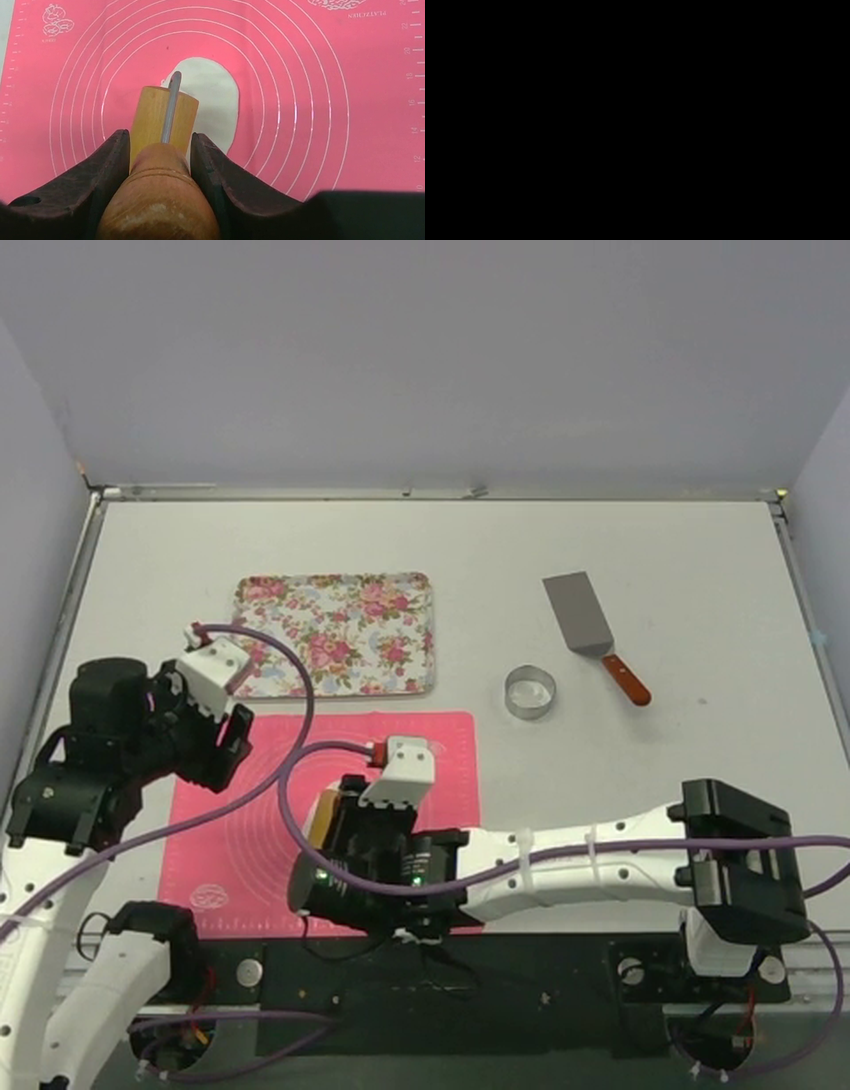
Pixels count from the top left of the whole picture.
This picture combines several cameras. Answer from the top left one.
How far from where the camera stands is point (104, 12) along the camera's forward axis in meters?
0.326

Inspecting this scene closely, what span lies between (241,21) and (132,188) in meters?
0.236

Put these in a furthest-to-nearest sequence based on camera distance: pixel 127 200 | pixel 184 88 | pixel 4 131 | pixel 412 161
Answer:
pixel 4 131 > pixel 184 88 > pixel 412 161 > pixel 127 200

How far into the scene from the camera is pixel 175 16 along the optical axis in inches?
12.08

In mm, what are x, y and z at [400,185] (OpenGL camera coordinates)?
(124, -43, -248)

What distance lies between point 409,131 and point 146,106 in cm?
18.1

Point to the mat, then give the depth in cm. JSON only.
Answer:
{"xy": [338, 66], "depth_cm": 26.9}

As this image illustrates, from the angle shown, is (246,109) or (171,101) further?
(246,109)

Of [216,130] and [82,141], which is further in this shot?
[82,141]

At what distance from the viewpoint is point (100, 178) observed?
0.089 metres

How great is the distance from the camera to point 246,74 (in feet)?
0.931

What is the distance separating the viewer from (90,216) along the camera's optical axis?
76 mm

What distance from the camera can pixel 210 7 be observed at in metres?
0.300

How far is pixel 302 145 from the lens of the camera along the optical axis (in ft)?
0.872

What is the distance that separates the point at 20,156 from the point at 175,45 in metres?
0.192

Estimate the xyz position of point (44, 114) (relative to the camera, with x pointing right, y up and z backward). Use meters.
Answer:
(-0.168, 0.006, -0.322)

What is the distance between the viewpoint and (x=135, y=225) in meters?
0.074

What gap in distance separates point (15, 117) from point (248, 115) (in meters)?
0.238
